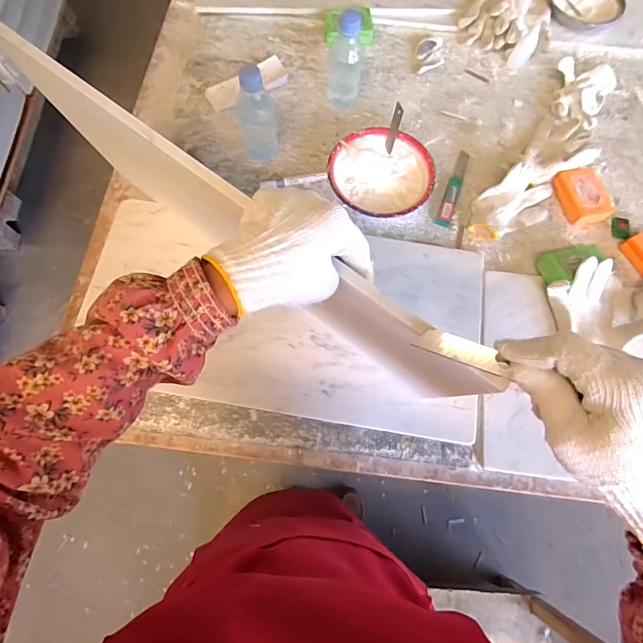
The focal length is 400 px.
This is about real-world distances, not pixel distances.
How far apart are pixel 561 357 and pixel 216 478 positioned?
1276mm

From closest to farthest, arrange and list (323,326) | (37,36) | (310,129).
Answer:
(323,326)
(310,129)
(37,36)

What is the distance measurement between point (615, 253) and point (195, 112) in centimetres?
78.9

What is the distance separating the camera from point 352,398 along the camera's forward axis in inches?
23.12

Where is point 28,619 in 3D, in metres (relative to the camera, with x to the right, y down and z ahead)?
(-0.858, 0.871, 1.165)

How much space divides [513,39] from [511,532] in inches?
54.29

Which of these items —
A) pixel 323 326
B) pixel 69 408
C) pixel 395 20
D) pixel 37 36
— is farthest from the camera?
pixel 37 36

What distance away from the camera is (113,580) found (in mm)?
1231

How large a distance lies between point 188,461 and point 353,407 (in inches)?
37.21

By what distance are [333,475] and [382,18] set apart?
4.081 ft

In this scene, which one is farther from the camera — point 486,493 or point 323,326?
point 486,493

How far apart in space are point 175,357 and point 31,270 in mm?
1676

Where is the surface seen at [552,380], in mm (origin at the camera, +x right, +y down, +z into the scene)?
(145, 37, 251)

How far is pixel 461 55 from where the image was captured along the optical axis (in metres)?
0.81

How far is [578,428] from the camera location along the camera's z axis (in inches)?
9.43

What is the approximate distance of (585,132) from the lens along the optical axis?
74.9cm

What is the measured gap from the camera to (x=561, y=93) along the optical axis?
771 millimetres

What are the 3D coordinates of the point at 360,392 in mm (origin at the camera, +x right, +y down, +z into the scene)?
(58, 104, 589)

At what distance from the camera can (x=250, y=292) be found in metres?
0.25

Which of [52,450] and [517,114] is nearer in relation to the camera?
[52,450]

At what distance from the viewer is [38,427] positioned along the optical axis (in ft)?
0.73

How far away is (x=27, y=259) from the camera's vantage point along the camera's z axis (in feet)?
5.15

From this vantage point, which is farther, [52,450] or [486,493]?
[486,493]
